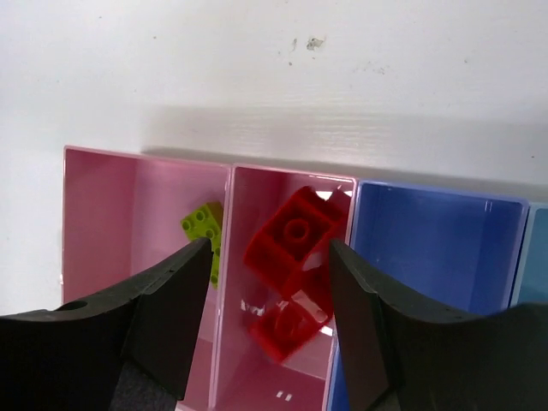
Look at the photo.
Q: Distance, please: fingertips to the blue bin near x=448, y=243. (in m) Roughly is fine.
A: Roughly 0.13 meters.
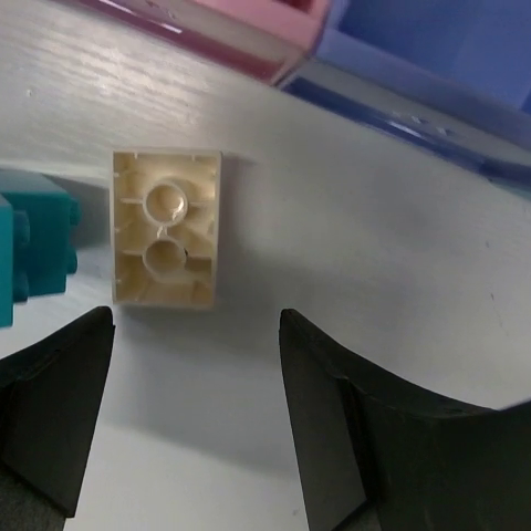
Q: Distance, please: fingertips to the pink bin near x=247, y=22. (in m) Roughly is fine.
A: Roughly 0.10 meters.
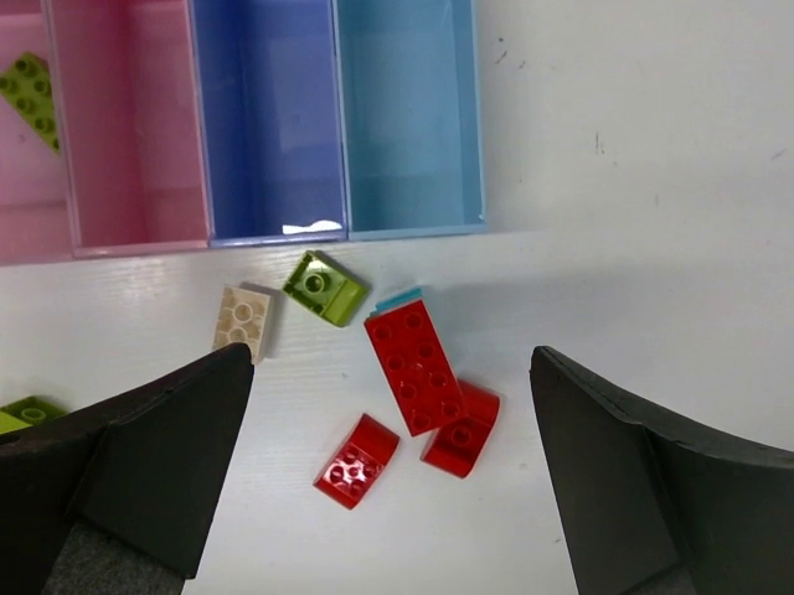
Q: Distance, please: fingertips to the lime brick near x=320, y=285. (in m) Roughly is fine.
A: Roughly 0.19 meters.
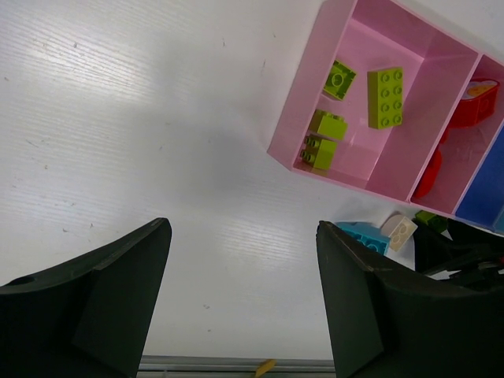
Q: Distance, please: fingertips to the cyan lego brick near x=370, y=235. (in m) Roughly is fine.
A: Roughly 0.28 meters.
